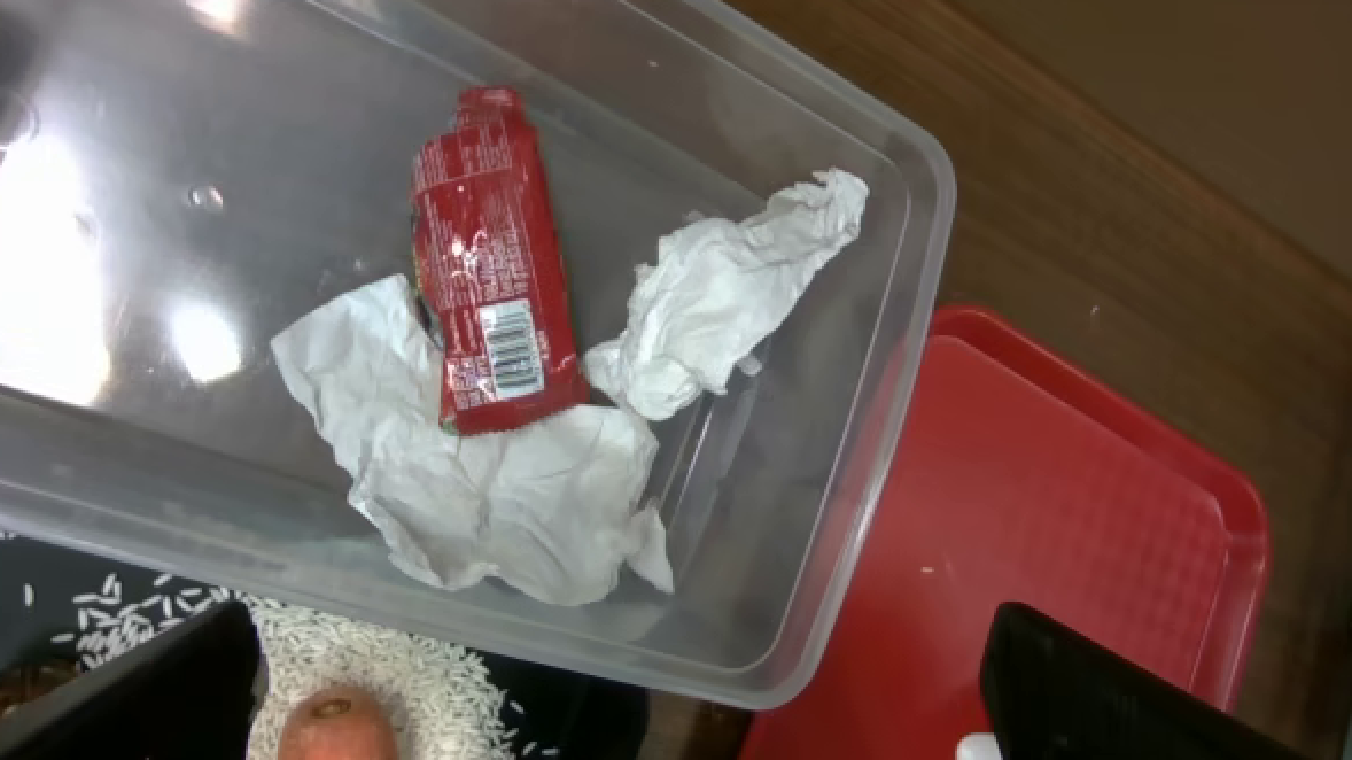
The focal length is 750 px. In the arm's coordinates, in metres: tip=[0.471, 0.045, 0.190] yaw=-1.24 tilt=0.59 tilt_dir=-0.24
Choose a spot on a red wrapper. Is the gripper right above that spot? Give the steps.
Red wrapper: at (485, 249)
Where the gripper would land: (456, 493)
Gap right in the image ≈ 0.008 m
Gap up in the image ≈ 0.081 m
Image right, in the arm's axes = (cos(yaw), sin(yaw)) = (cos(-1.24), sin(-1.24)) = (0.325, -0.946)
Image up, in the arm's axes = (-sin(yaw), cos(yaw)) = (0.946, 0.325)
Move = gap right * image right + gap up * image up = 0.008 * (0.325, -0.946) + 0.081 * (0.946, 0.325) = (0.079, 0.019) m
Target = tip + move = (0.471, 0.045) + (0.079, 0.019) = (0.550, 0.064) m
Length of the move = sqrt(0.079^2 + 0.019^2) = 0.081 m
Lined up (within 0.02 m)? 0.081 >= 0.02, so no
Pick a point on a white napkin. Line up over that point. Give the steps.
White napkin: at (506, 503)
Where the gripper would land: (456, 493)
Gap right in the image ≈ 0.018 m
Gap up in the image ≈ -0.005 m
Image right, in the arm's axes = (cos(yaw), sin(yaw)) = (cos(-1.24), sin(-1.24)) = (0.325, -0.946)
Image up, in the arm's axes = (-sin(yaw), cos(yaw)) = (0.946, 0.325)
Move = gap right * image right + gap up * image up = 0.018 * (0.325, -0.946) + (-0.005) * (0.946, 0.325) = (0.001, -0.019) m
Target = tip + move = (0.471, 0.045) + (0.001, -0.019) = (0.472, 0.026) m
Length of the move = sqrt(0.001^2 + (-0.019)^2) = 0.019 m
Lined up before the move (within 0.02 m)? 0.019 < 0.02, so yes
